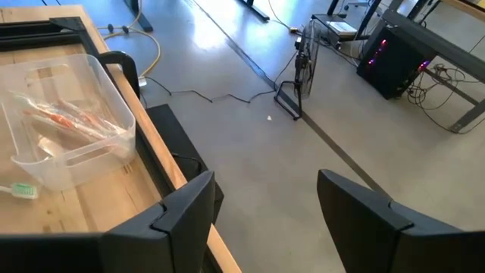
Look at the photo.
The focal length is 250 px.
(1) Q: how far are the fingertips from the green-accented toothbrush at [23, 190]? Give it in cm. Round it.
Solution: 37
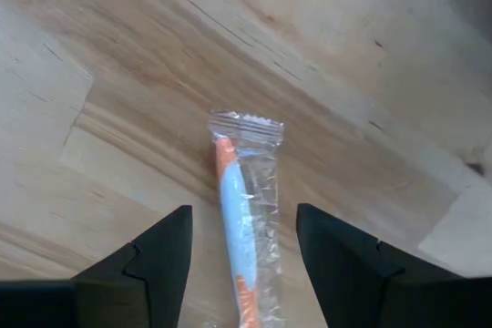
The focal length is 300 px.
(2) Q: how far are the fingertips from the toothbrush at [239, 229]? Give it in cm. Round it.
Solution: 2
